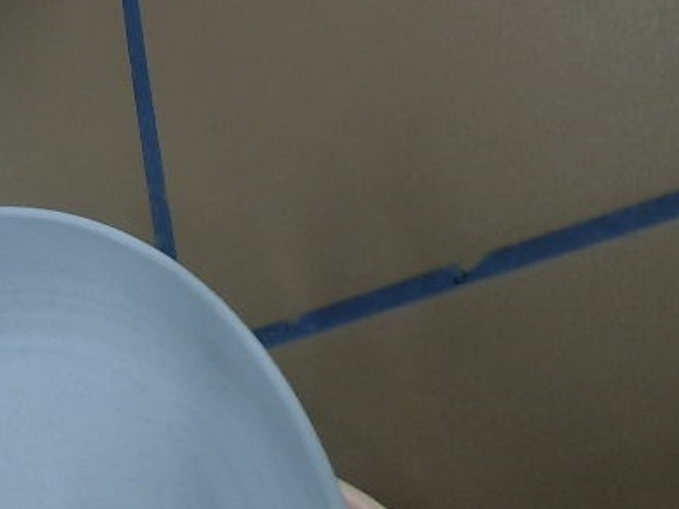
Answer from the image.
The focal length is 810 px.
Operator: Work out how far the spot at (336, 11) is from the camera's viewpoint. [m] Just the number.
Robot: 0.374
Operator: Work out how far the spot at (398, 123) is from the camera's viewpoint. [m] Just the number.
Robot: 0.346
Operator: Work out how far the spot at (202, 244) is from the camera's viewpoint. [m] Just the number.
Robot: 0.368
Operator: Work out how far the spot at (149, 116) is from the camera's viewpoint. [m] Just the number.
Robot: 0.404
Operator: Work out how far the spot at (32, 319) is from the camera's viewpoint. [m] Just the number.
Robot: 0.197
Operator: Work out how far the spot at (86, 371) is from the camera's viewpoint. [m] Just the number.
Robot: 0.193
